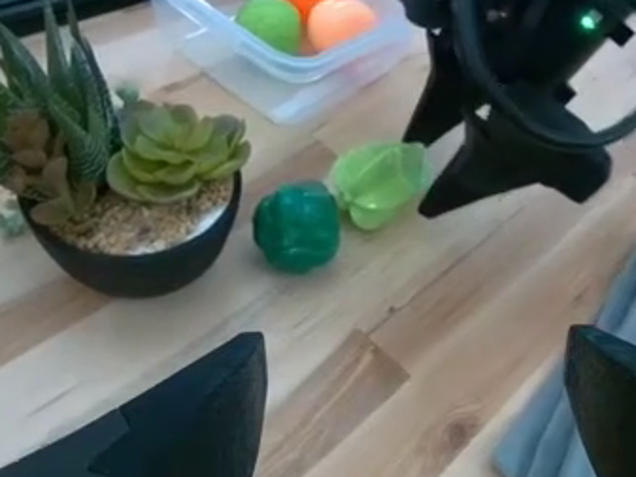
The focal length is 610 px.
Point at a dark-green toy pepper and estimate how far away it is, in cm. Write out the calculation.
Pixel: (295, 212)
Edge pixels: (296, 183), (296, 272)
Size in pixels = 272 - 183 = 89 px
Real size ≈ 4.8 cm
Distance from the camera = focal length × real size / size in pixels = 610 × 4.8 / 89 = 32.9 cm
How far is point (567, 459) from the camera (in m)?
0.28
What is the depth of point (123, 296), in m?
0.30
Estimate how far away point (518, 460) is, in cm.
29.6
